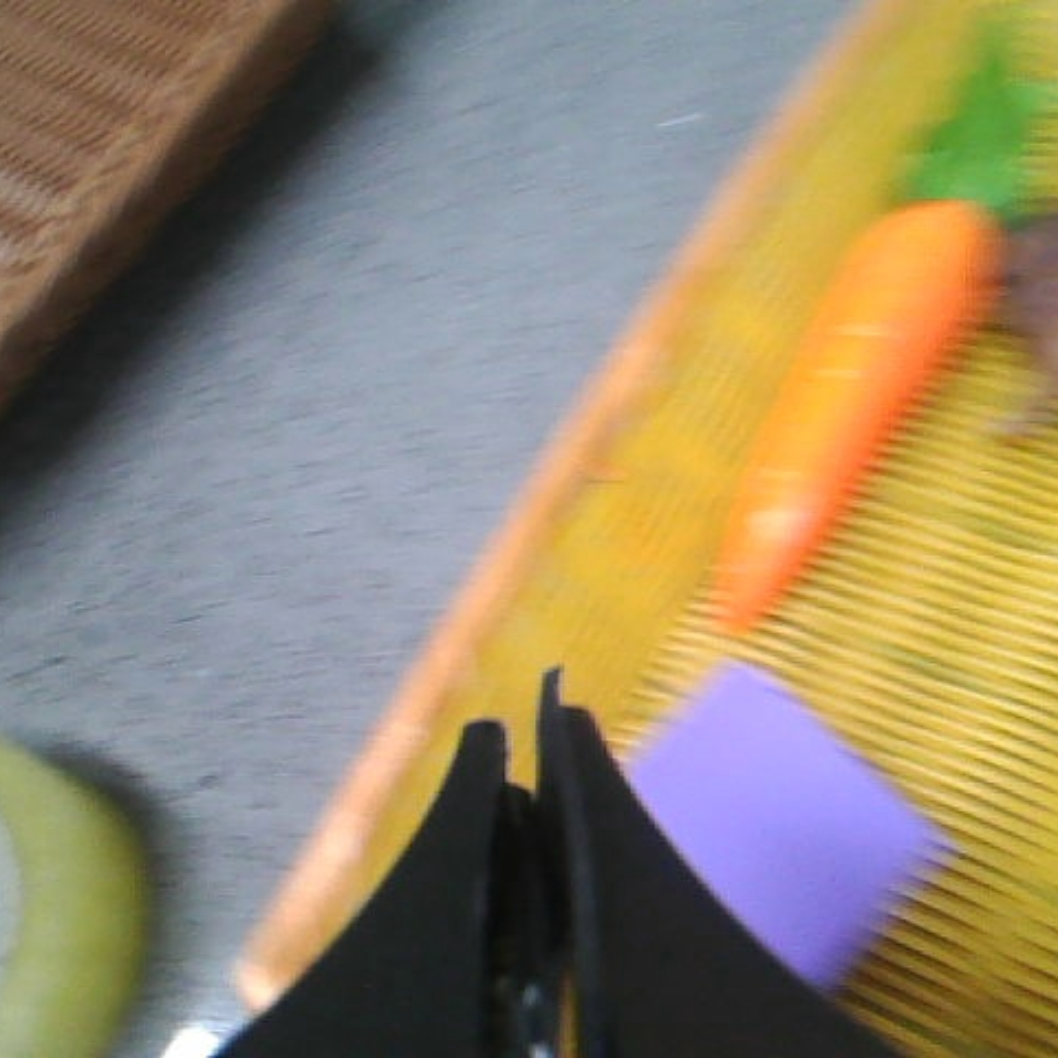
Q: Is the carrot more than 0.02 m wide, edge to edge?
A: yep
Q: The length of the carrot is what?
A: A ruler laid along the carrot would read about 0.174 m.
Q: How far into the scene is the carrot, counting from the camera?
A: The range from the camera to the carrot is 0.317 m.
